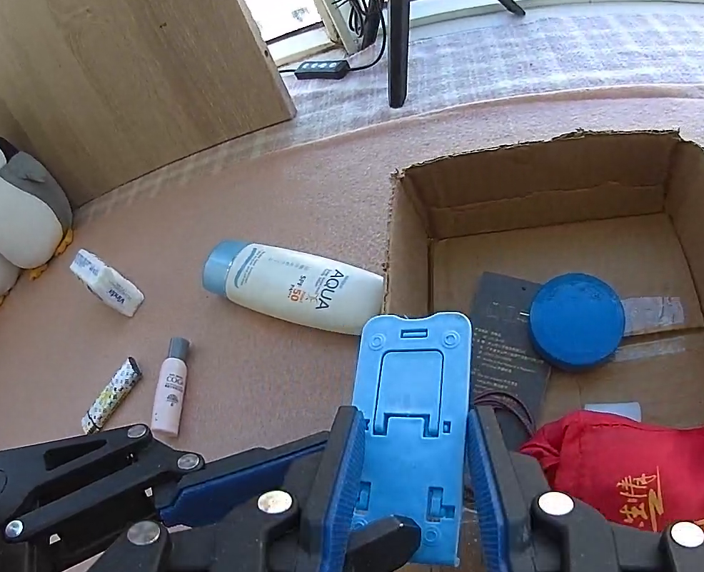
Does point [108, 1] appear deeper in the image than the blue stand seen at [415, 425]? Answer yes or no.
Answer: Yes
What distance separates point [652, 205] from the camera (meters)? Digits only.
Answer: 0.213
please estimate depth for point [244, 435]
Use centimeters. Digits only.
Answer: 26.1
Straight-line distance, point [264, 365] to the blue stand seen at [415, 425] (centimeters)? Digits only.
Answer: 18.1
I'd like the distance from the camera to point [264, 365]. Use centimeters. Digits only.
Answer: 28.0
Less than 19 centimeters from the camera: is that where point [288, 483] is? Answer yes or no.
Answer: Yes
